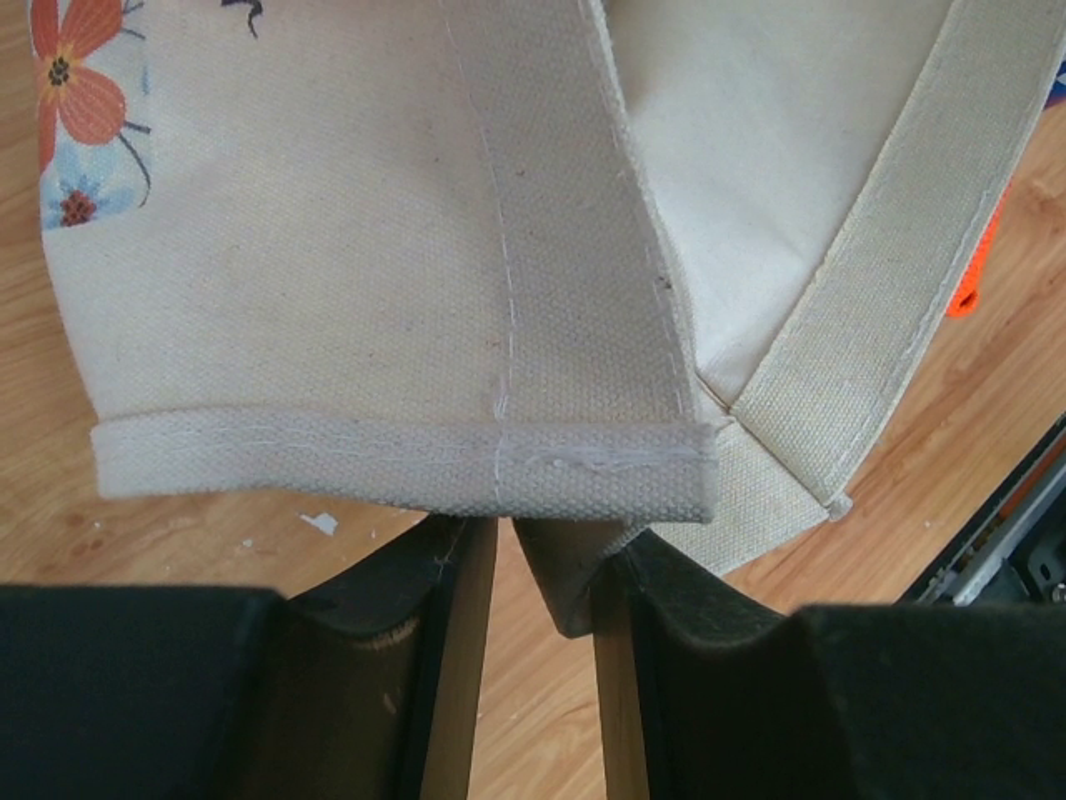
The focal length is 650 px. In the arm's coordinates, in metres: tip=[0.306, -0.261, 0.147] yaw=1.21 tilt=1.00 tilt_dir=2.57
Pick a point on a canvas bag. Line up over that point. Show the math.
Canvas bag: at (553, 259)
Spot straight below the gripper: (539, 486)
Offset right in the image ≈ -0.012 m (measured in the arm's xy plane; from this camera angle, the point appears right of the landing spot)
Offset up in the image ≈ 0.039 m
Image right, in the arm's axes = (cos(yaw), sin(yaw)) = (cos(1.21), sin(1.21)) = (0.353, 0.936)
Image up, in the arm's axes = (-sin(yaw), cos(yaw)) = (-0.936, 0.353)
Move = offset right * image right + offset up * image up = -0.012 * (0.353, 0.936) + 0.039 * (-0.936, 0.353) = (-0.041, 0.003) m
Target = tip + move = (0.306, -0.261) + (-0.041, 0.003) = (0.265, -0.258) m
Length of the move = sqrt((-0.041)^2 + 0.003^2) = 0.041 m
Lined up to begin with (within 0.02 m)? 0.041 >= 0.02, so no
